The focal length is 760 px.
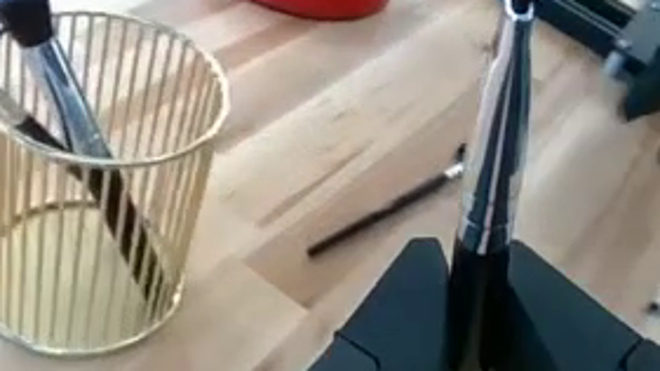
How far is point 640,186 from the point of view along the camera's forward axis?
1.557 feet

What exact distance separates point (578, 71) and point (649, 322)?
9.32 inches

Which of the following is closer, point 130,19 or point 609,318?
point 609,318

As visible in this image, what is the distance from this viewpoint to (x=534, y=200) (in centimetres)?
43.5

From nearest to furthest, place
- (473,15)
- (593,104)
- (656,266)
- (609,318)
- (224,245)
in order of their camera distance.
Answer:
(609,318)
(224,245)
(656,266)
(593,104)
(473,15)

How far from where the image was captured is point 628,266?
0.415 metres

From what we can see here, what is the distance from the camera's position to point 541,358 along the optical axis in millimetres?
74

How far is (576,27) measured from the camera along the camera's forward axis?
1.949 feet

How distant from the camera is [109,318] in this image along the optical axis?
286 millimetres

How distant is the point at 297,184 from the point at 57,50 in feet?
0.515

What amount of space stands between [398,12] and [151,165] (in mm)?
351

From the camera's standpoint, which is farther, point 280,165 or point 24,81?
point 280,165

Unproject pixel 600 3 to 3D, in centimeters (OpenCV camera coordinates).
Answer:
(22.9, -15.4, 61.9)

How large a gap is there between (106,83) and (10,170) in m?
0.063

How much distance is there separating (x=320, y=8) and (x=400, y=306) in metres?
0.441

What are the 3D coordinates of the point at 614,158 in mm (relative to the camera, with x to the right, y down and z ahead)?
(189, -18, 489)

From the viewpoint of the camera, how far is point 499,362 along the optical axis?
92mm

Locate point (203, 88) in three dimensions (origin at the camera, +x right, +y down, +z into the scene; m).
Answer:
(-0.045, -0.035, 0.279)

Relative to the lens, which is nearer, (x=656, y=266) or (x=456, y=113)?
(x=656, y=266)

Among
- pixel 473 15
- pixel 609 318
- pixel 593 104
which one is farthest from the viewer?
pixel 473 15

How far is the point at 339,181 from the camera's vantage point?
0.402 meters

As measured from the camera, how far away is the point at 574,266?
403 mm

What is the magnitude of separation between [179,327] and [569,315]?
9.96 inches
